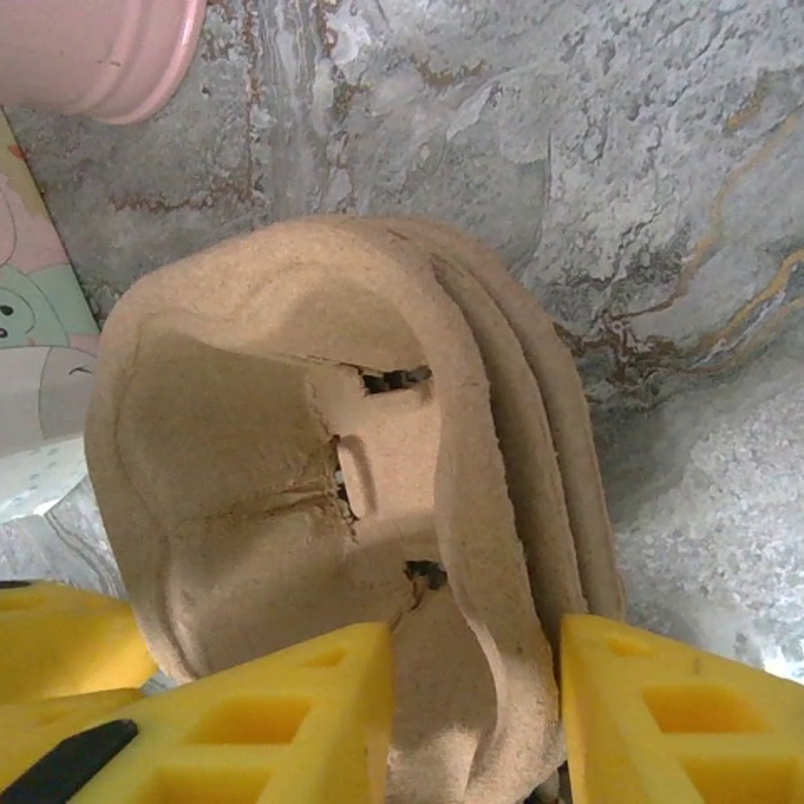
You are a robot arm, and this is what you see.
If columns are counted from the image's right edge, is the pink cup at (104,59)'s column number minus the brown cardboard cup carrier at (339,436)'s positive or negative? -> positive
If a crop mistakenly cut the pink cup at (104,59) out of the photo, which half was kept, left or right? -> right
